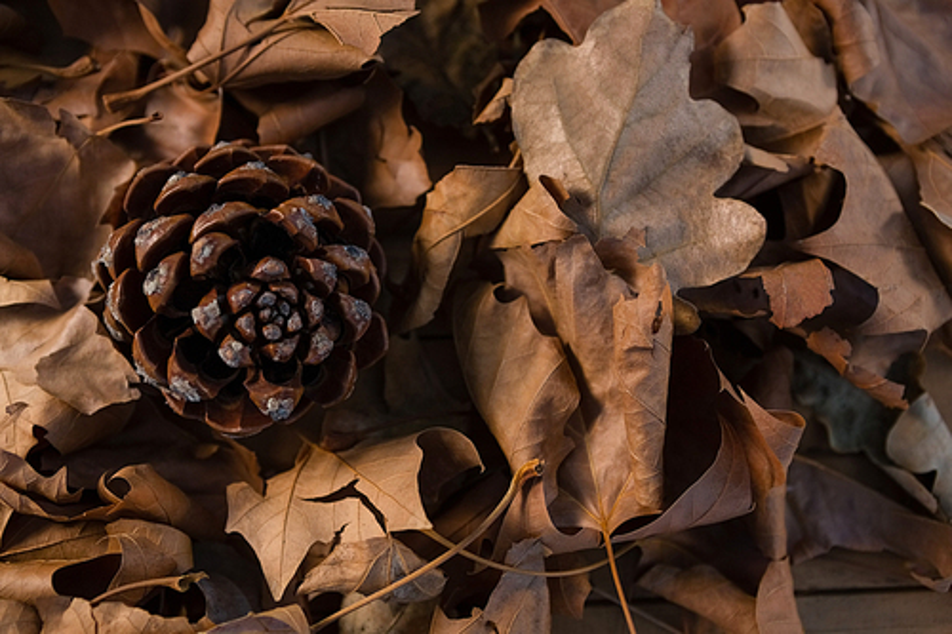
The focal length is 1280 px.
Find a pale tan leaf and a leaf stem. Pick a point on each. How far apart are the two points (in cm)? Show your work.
Pale tan leaf: at (450, 227), depth ≈ 37.6 cm
Leaf stem: at (448, 554), depth ≈ 36.1 cm
Gap in the image plane ≈ 9.3 cm
Depth gap = 37.6 - 36.1 = 1.5 cm
Distance = √(gap in the image plane² + depth gap²) = √(9.3² + 1.5²) = 9.4 cm
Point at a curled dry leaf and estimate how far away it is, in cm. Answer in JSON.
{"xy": [341, 497], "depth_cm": 37.3}
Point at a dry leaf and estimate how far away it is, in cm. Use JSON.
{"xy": [602, 374], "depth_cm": 36.9}
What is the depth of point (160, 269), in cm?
34.2
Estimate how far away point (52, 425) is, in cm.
36.9
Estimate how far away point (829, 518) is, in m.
0.415
